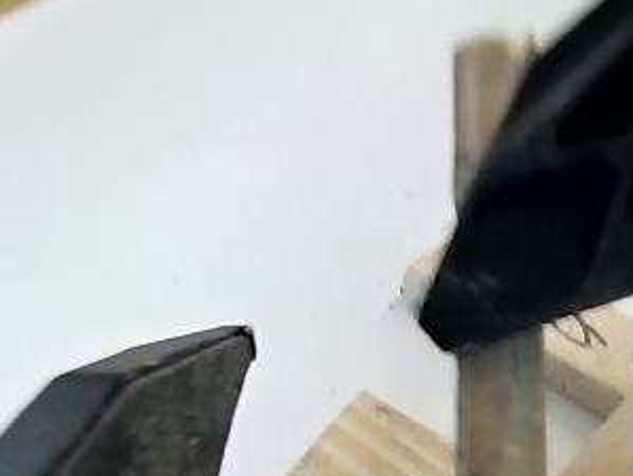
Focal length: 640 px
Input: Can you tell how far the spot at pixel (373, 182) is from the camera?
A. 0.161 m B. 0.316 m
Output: B
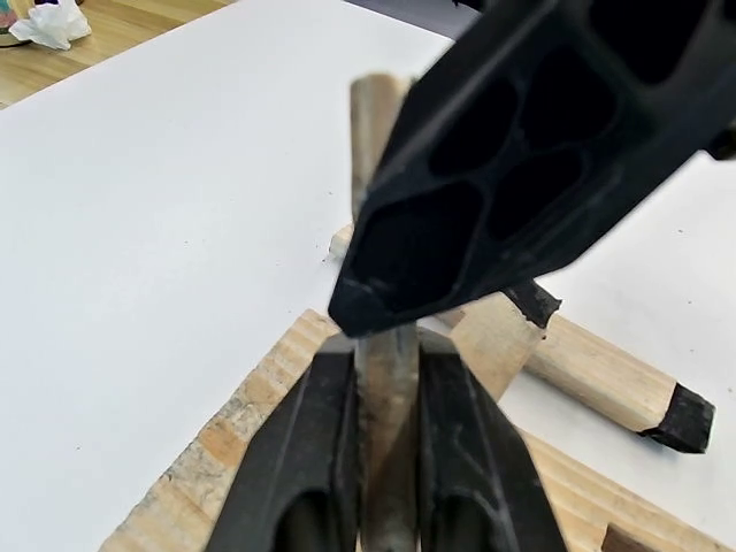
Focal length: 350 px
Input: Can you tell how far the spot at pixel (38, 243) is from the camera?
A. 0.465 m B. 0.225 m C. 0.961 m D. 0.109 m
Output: B
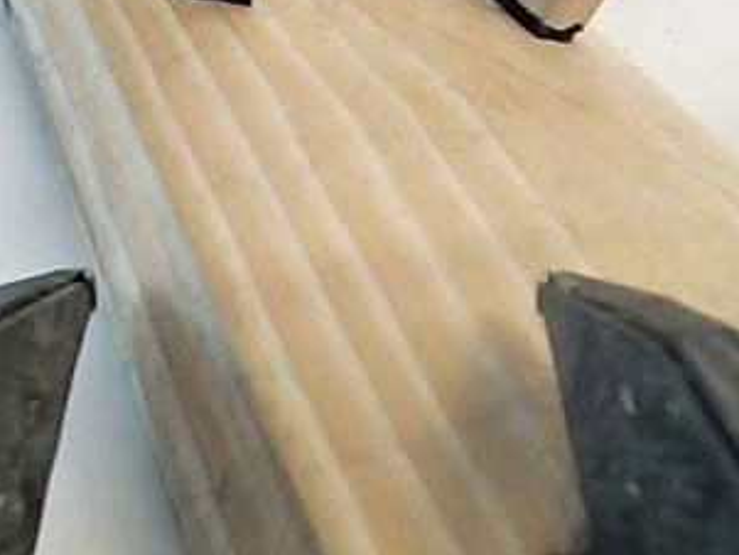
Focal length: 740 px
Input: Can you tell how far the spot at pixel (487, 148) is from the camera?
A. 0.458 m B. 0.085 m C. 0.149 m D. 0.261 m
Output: C
